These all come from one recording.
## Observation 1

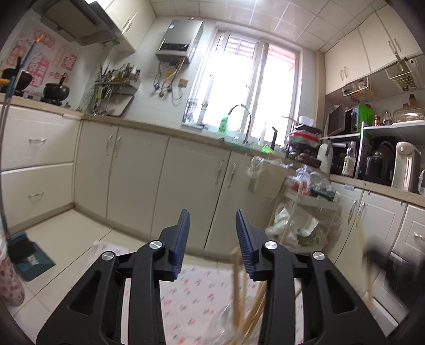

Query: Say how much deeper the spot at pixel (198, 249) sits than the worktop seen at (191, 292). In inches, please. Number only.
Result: 29.6
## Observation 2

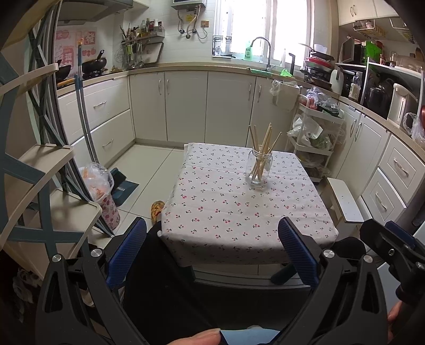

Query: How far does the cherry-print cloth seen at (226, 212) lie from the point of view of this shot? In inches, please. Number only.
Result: 17.5
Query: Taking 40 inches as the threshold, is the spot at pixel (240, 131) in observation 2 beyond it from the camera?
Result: Yes
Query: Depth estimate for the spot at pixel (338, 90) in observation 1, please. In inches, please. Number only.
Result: 43.6
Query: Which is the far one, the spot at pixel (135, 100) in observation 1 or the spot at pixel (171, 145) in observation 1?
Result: spot at pixel (135, 100) in observation 1
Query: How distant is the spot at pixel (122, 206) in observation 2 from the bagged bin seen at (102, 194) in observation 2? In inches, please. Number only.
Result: 12.3
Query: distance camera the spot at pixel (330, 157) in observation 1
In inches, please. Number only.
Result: 41.3
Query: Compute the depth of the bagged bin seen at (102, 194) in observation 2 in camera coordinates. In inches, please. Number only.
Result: 26.5
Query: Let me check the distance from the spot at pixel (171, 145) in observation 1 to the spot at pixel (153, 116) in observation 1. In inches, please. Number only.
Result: 27.7
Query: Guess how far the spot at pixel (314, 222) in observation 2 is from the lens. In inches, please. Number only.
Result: 16.1
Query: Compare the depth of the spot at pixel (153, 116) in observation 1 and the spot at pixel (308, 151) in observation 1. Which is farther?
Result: spot at pixel (153, 116) in observation 1
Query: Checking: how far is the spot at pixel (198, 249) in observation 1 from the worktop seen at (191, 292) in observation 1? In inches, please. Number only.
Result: 31.5
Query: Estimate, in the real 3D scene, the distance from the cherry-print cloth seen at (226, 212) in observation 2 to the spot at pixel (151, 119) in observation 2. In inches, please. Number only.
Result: 51.4
